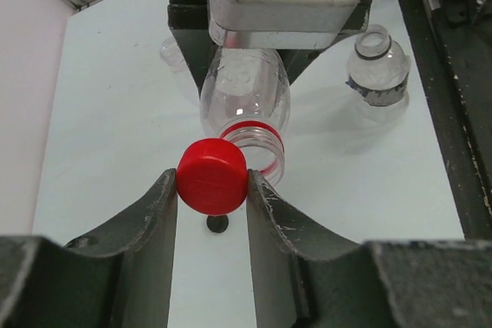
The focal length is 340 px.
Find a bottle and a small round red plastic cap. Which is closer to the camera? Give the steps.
Bottle: pixel (379, 65), depth ~ 31.3 cm
Small round red plastic cap: pixel (211, 172), depth ~ 13.5 cm
Depths: 13.5 < 31.3
Answer: small round red plastic cap
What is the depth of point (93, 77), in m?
0.718
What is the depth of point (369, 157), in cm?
41.1
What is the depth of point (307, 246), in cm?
7.1
